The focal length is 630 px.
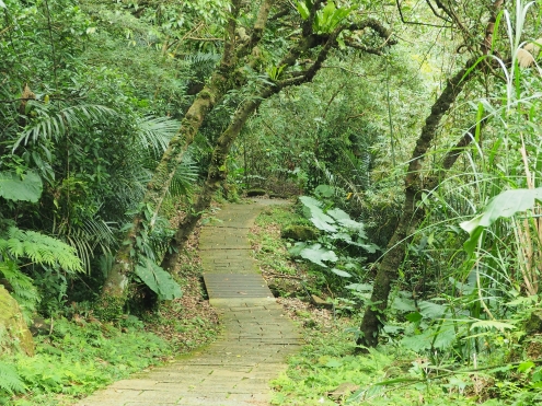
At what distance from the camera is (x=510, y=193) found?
1.27 metres

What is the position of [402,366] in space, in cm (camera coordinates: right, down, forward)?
(85, 105, 404)

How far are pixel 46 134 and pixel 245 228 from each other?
7.36 m

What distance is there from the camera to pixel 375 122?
1308cm

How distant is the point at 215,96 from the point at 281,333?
3242 mm

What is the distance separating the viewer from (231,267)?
11.1 m

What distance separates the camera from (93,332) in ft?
19.3

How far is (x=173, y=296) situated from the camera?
7.48 meters

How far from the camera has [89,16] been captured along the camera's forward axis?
25.1ft

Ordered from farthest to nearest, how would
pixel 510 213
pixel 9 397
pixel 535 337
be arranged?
1. pixel 9 397
2. pixel 535 337
3. pixel 510 213

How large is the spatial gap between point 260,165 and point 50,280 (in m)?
11.2

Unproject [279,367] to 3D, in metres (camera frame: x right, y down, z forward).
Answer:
(0.09, 1.60, 6.10)

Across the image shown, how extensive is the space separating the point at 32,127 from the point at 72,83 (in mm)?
953

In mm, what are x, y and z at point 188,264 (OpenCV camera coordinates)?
(-1436, 1072, 10929)

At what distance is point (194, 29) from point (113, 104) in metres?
1.84

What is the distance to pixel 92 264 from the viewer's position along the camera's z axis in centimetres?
709

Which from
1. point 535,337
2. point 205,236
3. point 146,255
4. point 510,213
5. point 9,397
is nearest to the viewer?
point 510,213

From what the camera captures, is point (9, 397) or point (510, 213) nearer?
point (510, 213)

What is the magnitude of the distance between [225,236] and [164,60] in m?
4.24

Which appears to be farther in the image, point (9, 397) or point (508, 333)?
point (9, 397)

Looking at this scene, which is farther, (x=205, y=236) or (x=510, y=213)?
(x=205, y=236)

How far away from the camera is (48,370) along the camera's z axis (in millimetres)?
4064

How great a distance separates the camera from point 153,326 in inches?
298
